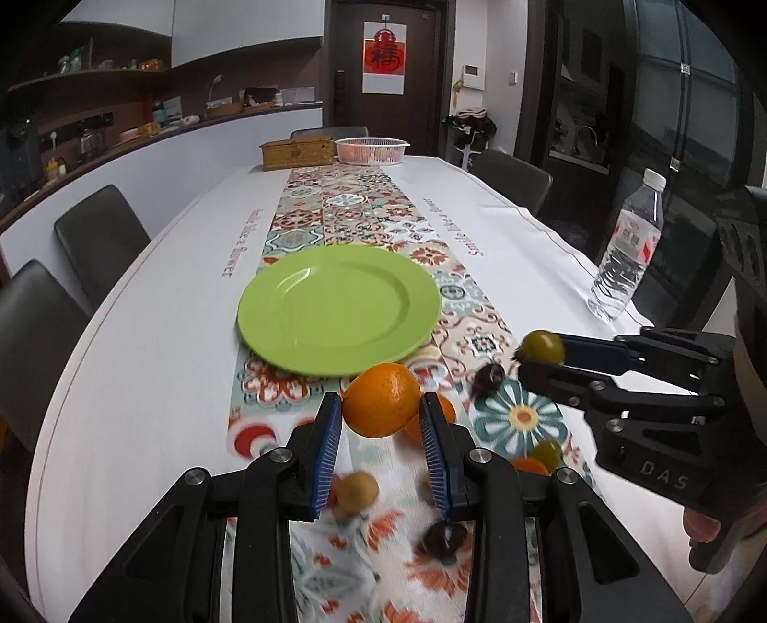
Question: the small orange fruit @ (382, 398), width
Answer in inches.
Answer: 1.3

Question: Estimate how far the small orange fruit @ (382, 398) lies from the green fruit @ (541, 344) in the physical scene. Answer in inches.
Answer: 3.8

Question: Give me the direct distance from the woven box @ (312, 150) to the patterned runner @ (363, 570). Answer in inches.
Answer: 41.9

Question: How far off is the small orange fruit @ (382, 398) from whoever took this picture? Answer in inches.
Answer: 4.4

